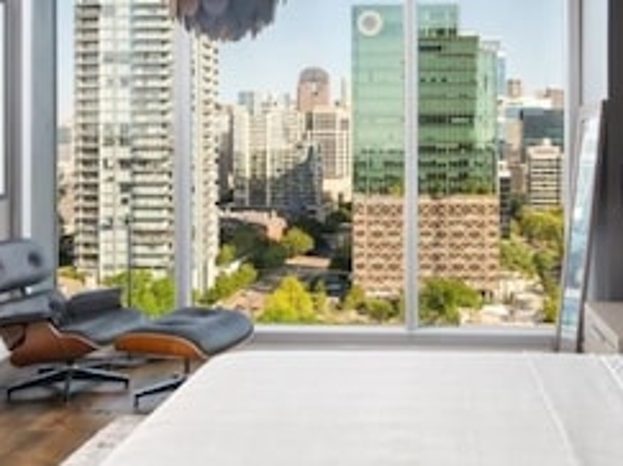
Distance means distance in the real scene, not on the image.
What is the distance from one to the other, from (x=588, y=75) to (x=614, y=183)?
2.96ft

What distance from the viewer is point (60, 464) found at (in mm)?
4353

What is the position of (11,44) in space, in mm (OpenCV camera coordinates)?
(-1737, -1085, 6604)

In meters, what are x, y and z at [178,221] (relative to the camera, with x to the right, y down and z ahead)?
(-0.80, -0.06, 6.66)

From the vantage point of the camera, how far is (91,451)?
4497 mm

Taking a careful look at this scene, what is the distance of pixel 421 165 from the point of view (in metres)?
6.44

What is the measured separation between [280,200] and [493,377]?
352 centimetres

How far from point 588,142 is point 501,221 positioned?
100 centimetres

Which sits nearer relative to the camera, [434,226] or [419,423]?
[419,423]

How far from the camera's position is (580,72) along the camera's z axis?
6.14 m

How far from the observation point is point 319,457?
2289 millimetres

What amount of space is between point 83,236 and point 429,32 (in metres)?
2.44

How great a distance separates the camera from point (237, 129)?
666 cm

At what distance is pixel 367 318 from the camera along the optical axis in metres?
6.49

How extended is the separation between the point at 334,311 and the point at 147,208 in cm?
130

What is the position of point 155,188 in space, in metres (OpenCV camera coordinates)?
(-0.94, -0.26, 6.70)

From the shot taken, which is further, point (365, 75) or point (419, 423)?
point (365, 75)

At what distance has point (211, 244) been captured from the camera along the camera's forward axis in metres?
6.65

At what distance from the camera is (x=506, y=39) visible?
20.8ft

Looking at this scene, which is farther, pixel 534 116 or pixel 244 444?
pixel 534 116

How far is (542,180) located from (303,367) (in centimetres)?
336
